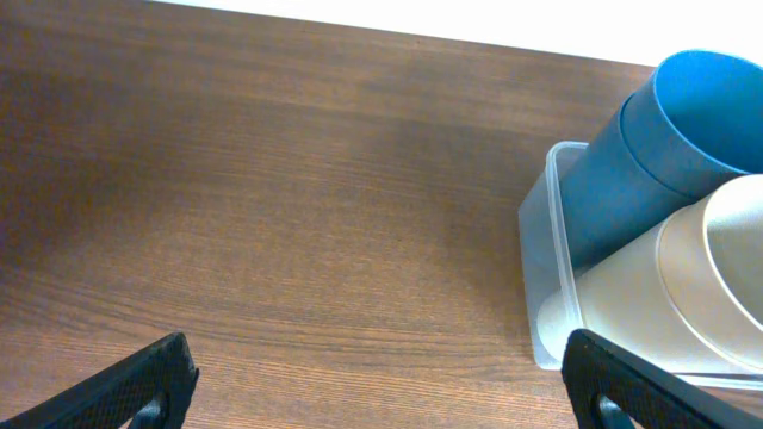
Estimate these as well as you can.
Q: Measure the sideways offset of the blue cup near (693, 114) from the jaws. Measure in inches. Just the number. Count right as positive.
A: 8.2
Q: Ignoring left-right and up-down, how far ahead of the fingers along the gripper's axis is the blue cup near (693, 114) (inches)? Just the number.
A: 7.5
